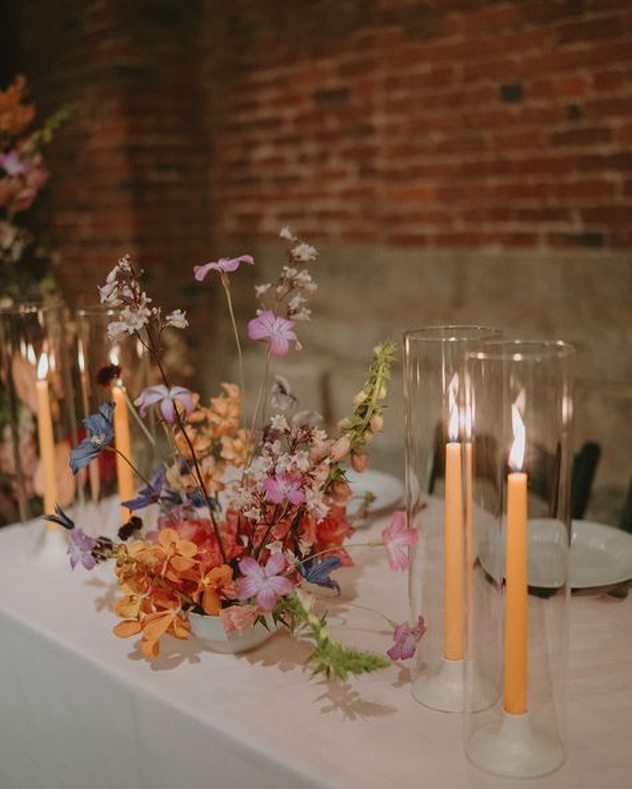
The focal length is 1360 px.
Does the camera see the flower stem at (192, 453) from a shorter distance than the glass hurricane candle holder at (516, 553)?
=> no
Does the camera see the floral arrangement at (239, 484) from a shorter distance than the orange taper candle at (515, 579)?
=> no
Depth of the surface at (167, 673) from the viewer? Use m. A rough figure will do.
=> 1.3
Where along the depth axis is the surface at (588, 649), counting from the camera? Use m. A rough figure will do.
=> 1.3
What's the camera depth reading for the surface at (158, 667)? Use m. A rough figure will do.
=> 1.3
